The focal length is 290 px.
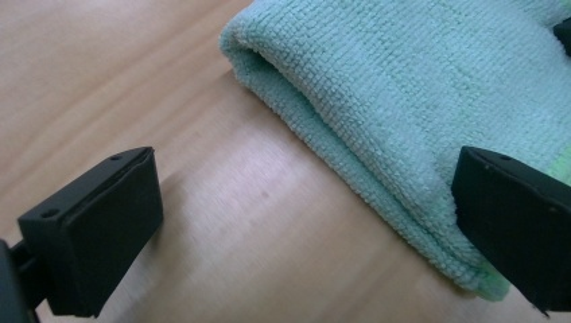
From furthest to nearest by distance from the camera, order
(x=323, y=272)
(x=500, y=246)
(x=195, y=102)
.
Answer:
(x=195, y=102) → (x=323, y=272) → (x=500, y=246)

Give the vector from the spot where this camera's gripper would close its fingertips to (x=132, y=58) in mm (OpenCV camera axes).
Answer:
(-67, -37, 10)

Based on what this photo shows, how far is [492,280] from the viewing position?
0.258 feet

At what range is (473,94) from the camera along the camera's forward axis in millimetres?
95

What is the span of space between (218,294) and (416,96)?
85 mm

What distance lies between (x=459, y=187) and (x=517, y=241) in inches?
0.77

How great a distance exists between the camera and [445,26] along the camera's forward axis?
0.10 metres

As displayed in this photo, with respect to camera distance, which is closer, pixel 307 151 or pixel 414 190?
pixel 414 190

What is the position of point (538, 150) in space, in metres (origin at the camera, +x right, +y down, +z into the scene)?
(0.082, -0.004, 0.094)

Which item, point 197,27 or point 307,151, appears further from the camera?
point 197,27

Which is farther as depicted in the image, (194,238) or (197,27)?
(197,27)

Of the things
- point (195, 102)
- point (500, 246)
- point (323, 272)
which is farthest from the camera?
point (195, 102)

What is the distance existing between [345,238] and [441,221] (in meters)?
0.03

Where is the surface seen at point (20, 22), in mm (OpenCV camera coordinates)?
(-111, -59, 123)

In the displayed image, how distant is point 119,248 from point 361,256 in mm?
69

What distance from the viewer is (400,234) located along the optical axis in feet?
0.30

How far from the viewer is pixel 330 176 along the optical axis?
102 millimetres

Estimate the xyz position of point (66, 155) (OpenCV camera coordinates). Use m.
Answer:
(-0.077, -0.002, 0.101)

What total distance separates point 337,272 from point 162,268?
0.05 m

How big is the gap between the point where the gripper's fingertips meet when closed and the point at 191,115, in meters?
0.04

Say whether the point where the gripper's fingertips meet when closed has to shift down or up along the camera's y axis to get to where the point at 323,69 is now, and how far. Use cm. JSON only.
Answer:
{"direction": "up", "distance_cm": 2.1}

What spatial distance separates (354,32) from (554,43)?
7.6 centimetres

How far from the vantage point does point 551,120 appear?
0.321 feet

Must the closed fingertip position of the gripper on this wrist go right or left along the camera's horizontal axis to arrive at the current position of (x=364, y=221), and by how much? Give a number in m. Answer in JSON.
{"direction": "right", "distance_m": 0.022}

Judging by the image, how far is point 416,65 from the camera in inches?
3.62

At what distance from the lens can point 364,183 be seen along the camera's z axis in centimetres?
8.9

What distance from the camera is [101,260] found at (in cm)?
6.1
